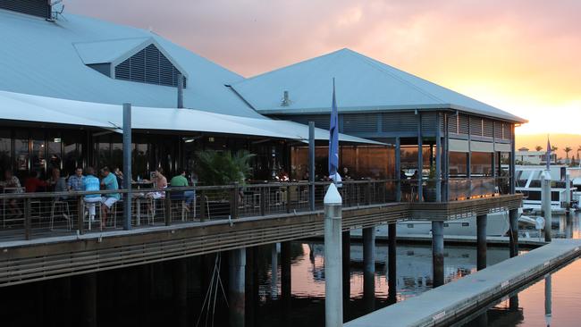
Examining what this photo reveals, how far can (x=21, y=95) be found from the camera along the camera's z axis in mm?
16938

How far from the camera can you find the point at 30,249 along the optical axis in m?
11.8

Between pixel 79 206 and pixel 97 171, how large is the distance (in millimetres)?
8446

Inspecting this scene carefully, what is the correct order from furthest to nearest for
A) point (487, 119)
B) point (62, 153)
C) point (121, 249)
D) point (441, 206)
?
1. point (487, 119)
2. point (441, 206)
3. point (62, 153)
4. point (121, 249)

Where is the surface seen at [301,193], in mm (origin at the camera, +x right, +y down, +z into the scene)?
(352, 944, 22969)

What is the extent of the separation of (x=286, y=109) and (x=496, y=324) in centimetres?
1212

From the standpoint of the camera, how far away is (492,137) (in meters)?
32.1

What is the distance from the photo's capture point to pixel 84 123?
49.3 ft

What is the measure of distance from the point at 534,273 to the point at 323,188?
31.1 feet

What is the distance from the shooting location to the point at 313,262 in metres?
34.9

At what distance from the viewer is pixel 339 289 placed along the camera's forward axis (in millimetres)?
14406

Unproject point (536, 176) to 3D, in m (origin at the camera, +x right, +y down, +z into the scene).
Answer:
(25.49, 1.34, 75.44)

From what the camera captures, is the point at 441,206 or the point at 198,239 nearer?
the point at 198,239

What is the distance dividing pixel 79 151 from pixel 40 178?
1504 mm

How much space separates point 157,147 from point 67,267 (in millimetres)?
11221

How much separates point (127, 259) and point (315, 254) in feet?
82.3

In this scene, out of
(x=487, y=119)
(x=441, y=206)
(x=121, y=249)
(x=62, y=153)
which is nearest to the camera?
(x=121, y=249)

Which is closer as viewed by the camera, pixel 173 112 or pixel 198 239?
pixel 198 239

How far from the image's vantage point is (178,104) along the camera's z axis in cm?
2377

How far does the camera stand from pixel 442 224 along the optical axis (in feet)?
86.6

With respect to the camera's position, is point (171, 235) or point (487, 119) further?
point (487, 119)

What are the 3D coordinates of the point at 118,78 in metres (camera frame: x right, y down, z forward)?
(-5.89, -2.92, 24.95)

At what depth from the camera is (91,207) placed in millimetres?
14258
